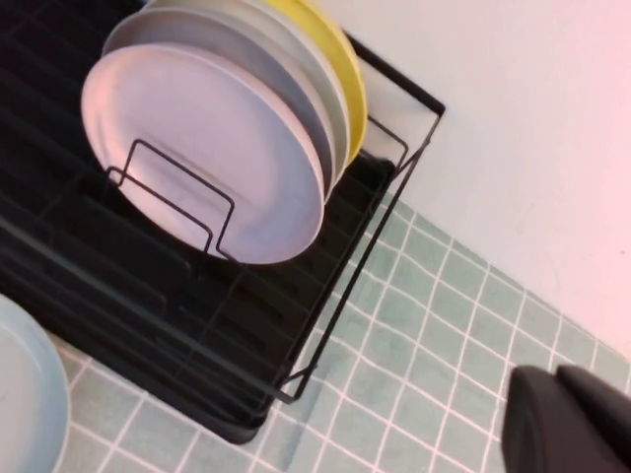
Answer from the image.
Query: Based on this photo, what's the distance between the rack at 149,315 and the surface at 402,332? I need it in mm. Leave out the unit.
Result: 261
Query: The surface at 254,301 — depth? I need it in mm. Leave out the unit.
Result: 514
Query: How far into the scene is the surface at 293,282, counting from the camera? I need it in mm. Leave out the unit.
Result: 537
Query: Could you estimate how far the rack at 149,315 is from the camera? I need it in mm. Leave out the unit.
Result: 424
Query: quick check: the surface at 344,153 or the surface at 76,80 closer to cam?
Result: surface at 344,153
Query: Let me know the depth of the surface at 501,16. I need it in mm. Leave out the unit.
Result: 453
Query: How far does the surface at 314,349 lie from the point of view of this shot? I need it in mm. Leave out the unit.
Result: 533
